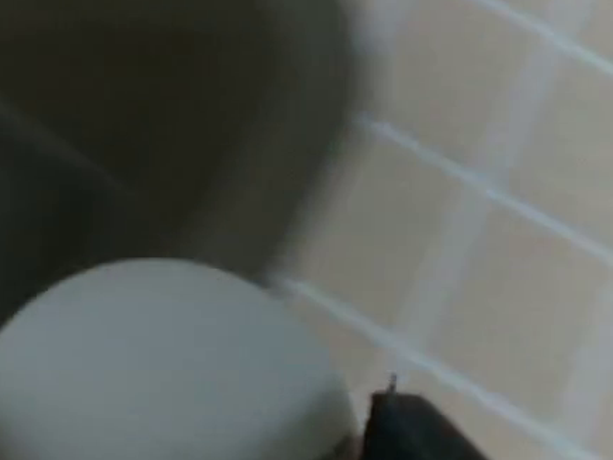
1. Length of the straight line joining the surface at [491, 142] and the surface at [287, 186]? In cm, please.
12.4 centimeters
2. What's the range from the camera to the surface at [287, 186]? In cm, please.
21.2 centimeters
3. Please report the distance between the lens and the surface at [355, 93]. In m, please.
0.220 meters
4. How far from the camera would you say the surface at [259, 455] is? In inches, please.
4.1 inches
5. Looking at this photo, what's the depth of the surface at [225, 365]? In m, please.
0.107 meters
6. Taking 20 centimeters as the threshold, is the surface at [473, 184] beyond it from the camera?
yes
